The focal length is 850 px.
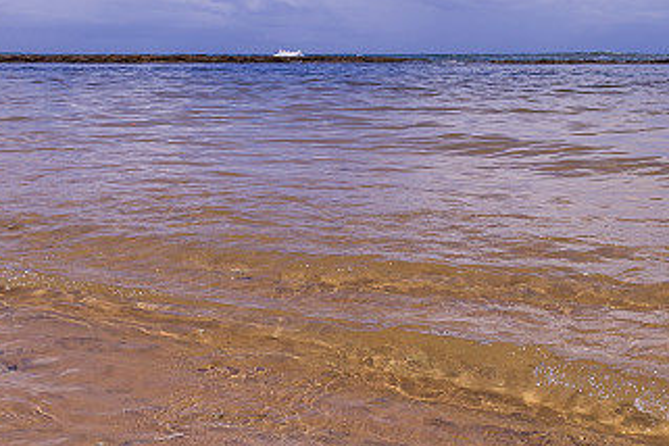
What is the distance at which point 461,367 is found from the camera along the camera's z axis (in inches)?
179

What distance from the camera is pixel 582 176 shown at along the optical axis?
1066 centimetres

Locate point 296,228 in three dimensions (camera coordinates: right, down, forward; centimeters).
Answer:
(-32, 5, 782)

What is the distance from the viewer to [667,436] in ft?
12.2

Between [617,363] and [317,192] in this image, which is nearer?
[617,363]

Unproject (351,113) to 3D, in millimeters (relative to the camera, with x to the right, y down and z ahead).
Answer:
(482, -2879, 22487)

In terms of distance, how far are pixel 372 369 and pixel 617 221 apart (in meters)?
4.11

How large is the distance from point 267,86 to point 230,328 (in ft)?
121

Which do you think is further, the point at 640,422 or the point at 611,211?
the point at 611,211

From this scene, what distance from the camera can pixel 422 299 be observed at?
5661mm

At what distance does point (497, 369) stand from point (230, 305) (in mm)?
2005

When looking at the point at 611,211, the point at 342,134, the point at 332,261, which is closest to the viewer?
the point at 332,261

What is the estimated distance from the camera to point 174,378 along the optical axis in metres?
4.48

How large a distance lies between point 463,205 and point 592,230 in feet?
5.34

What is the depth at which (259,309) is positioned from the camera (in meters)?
5.62

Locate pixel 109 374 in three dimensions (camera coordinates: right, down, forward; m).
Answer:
(-1.15, 0.78, 4.54)

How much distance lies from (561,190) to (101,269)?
5.30m

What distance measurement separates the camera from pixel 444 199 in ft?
30.0

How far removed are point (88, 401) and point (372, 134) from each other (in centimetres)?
1287

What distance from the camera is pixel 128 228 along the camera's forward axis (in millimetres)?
7971

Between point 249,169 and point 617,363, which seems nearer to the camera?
point 617,363

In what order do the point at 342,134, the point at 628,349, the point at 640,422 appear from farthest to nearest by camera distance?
the point at 342,134
the point at 628,349
the point at 640,422

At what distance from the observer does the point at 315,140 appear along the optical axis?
15.7 m
